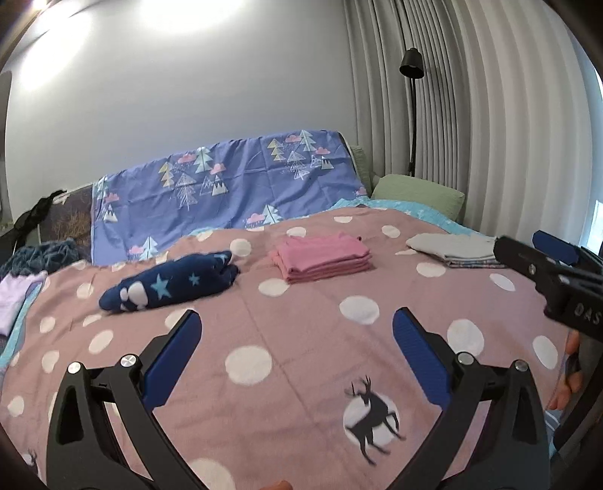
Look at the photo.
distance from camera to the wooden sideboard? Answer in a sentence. I don't see the wooden sideboard anywhere in the frame.
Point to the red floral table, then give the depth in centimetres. I can't spot any red floral table.
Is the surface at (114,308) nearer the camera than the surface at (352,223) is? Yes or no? yes
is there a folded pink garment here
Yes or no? yes
